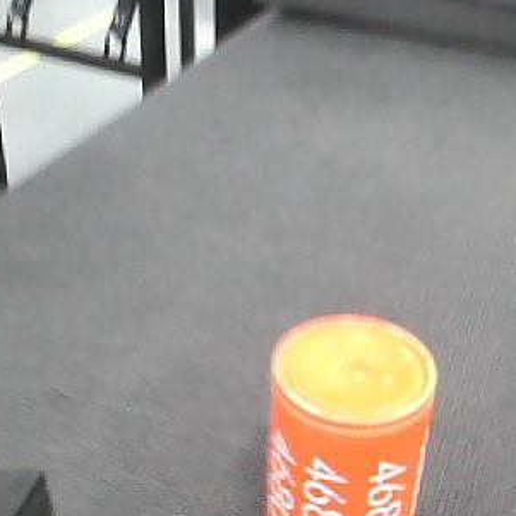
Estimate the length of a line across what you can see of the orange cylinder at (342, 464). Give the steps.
True size ≈ 4.4 cm
Opposite edges: (267, 462), (420, 468)
Size in pixels = √((420 − 267)² + (468 − 462)²) = 153 px
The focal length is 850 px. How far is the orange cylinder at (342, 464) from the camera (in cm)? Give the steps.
Depth = focal length × true size / size in pixels = 850 × 4.4 / 153 = 24.4 cm
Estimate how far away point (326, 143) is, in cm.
55.3
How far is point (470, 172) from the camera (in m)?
0.533
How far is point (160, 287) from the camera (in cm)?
40.8
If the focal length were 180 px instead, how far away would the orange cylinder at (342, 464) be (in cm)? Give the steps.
Depth = focal length × true size / size in pixels = 180 × 4.4 / 153 = 5.2 cm
